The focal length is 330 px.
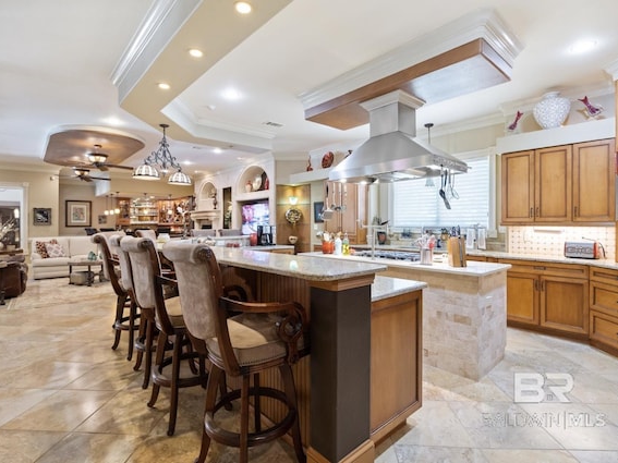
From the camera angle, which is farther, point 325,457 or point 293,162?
point 293,162

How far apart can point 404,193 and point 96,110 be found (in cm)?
484

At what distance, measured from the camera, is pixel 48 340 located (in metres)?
3.58

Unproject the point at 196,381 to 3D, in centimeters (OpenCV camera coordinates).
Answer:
(-72, 97, 211)

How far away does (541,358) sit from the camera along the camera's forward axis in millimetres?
3180

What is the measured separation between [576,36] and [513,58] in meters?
0.47

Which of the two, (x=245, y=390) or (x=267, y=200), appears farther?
(x=267, y=200)

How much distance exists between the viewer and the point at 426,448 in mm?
1893

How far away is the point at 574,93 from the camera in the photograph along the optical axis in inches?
157

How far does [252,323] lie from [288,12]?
87.8 inches

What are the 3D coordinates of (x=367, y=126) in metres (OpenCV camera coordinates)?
(0.94, -1.67, 5.29)

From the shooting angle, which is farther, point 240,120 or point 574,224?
point 240,120

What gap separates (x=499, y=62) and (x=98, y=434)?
394cm

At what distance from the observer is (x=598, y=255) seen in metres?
3.78

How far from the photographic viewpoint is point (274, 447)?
6.14ft

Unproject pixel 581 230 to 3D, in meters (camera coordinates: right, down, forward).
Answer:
(3.30, -0.01, 4.07)

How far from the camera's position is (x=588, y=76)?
3661mm

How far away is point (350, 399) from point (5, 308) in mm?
5839

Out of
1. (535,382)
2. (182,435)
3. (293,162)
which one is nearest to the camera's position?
(182,435)

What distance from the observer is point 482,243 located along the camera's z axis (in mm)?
4608

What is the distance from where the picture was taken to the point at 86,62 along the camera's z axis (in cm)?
310

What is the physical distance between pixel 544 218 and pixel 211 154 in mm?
6019

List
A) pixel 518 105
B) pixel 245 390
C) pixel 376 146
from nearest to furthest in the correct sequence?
1. pixel 245 390
2. pixel 376 146
3. pixel 518 105
